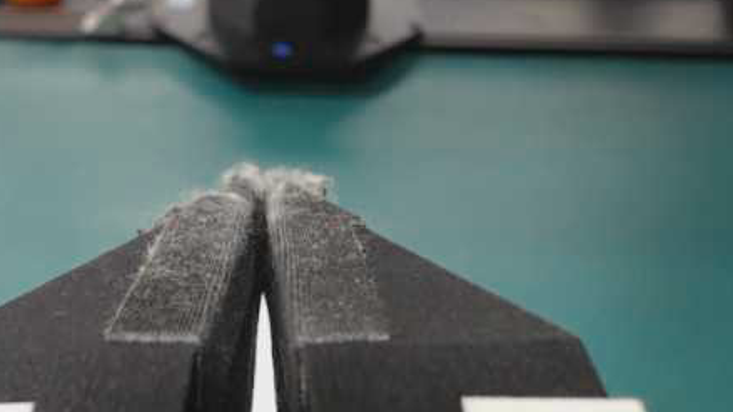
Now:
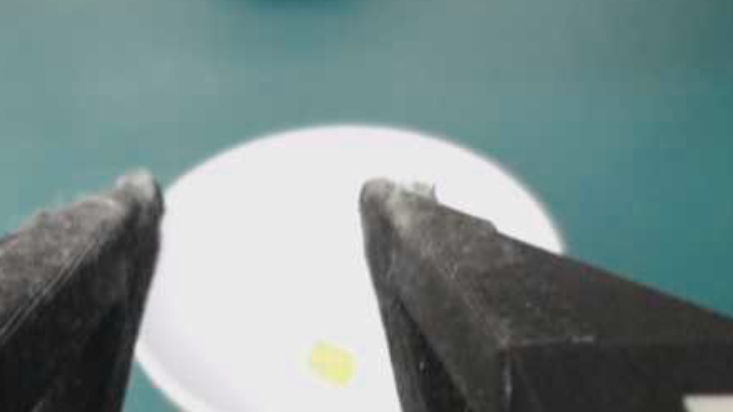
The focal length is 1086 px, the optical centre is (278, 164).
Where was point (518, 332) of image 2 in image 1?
on the gripper
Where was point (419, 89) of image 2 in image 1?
hidden
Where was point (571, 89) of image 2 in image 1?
[537, 261]
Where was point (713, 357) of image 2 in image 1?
on the gripper
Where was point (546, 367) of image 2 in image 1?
on the gripper
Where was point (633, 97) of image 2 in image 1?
[592, 274]
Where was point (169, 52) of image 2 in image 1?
[172, 188]
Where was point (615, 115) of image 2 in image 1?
[574, 290]
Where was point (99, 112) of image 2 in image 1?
[102, 238]
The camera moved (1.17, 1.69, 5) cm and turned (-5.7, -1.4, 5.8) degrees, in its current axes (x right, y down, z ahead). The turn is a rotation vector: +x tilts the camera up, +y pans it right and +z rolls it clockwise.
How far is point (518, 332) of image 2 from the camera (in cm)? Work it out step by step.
Match in image 1: it moves with the camera, so can't triangulate
Depth by eye ≈ 8.9 cm
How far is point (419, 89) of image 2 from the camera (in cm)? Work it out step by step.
Match in image 1: hidden, so can't triangulate
Depth by eye ≈ 57.3 cm
